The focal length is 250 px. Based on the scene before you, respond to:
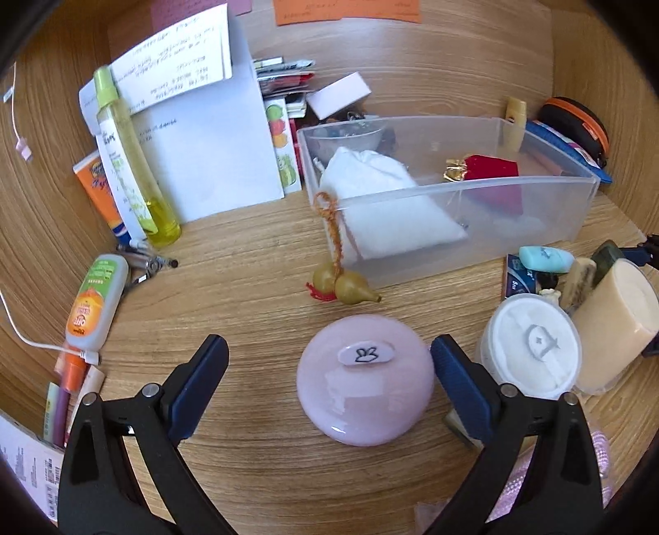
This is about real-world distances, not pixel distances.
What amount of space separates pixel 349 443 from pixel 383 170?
6.57 inches

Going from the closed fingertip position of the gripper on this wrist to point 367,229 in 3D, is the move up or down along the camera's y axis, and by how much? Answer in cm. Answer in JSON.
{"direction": "up", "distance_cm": 5.4}

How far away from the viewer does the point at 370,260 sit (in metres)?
0.146

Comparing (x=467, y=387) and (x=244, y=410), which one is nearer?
(x=467, y=387)

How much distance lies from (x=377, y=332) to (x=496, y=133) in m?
0.304

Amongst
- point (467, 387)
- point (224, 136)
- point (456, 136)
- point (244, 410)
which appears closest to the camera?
point (467, 387)

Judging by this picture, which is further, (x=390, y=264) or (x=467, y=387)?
(x=390, y=264)

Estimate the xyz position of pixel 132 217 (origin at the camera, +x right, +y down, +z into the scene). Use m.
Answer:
(-0.237, -0.058, 0.232)

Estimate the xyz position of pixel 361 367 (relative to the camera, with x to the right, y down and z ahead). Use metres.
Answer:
(0.012, 0.039, 0.090)

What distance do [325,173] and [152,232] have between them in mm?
197

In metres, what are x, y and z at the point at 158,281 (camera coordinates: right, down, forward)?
(-0.162, 0.015, 0.201)

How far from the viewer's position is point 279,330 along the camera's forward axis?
6.05 inches

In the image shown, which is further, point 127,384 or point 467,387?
point 127,384

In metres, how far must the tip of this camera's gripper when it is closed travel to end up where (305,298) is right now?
0.044

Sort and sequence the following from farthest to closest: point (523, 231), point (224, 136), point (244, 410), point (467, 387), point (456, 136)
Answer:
1. point (456, 136)
2. point (224, 136)
3. point (523, 231)
4. point (244, 410)
5. point (467, 387)

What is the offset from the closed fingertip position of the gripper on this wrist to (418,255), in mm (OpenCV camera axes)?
(55, -41, 19)

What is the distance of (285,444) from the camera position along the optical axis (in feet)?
0.337

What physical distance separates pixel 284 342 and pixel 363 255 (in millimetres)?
70

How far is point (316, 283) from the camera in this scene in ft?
0.435

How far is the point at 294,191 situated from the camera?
27.9cm

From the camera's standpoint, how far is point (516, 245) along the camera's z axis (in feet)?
0.524

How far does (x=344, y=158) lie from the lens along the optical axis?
178mm

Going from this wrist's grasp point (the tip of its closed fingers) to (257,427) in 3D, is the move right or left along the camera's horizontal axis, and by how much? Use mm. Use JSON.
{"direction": "left", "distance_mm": 38}

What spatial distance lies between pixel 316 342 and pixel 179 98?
25.2 cm

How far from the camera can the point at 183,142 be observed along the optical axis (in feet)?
0.685

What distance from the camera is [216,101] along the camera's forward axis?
0.185 metres

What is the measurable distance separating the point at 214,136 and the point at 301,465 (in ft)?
0.901
